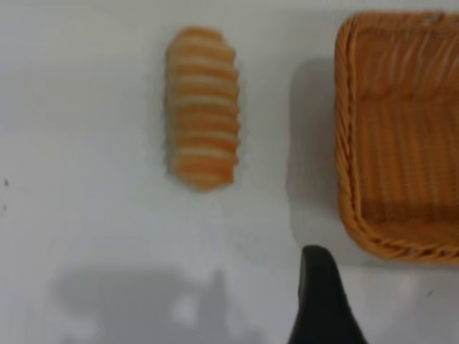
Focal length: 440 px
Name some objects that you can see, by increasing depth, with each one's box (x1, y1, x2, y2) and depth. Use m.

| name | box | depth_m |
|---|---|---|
| striped bread roll | [166, 27, 240, 190] | 0.360 |
| brown wicker basket | [335, 12, 459, 264] | 0.414 |

